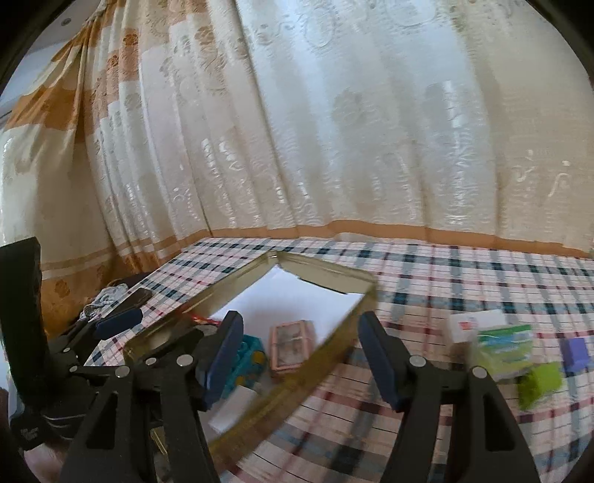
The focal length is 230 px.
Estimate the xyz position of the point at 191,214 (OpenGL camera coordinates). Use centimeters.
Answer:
(-34.2, 13.1, -65.9)

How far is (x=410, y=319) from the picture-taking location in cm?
25.1

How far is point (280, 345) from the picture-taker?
0.754 feet

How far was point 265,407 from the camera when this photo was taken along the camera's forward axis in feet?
0.48

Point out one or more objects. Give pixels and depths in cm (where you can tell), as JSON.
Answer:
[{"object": "pink box", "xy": [291, 346], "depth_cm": 22.6}, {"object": "green packet", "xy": [503, 349]}, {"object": "green block", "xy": [538, 383]}, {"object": "purple block", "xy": [574, 353]}, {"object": "white box", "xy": [472, 327], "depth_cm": 18.1}]

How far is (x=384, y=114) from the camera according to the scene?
0.998 feet

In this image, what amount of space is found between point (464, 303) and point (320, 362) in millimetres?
212

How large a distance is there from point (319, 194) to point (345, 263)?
0.519ft

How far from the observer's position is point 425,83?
248 millimetres

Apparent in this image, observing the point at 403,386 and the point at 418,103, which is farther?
the point at 418,103

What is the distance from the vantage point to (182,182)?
602 mm

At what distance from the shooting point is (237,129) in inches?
17.87

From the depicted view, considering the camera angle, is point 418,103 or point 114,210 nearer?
point 418,103

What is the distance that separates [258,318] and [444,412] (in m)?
0.26

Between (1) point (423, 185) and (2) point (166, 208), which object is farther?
(2) point (166, 208)

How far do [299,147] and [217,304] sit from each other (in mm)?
325

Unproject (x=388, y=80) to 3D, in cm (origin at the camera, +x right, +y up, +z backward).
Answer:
(14.8, 28.9, -27.3)

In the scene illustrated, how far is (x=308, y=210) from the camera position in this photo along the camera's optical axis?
47.8cm
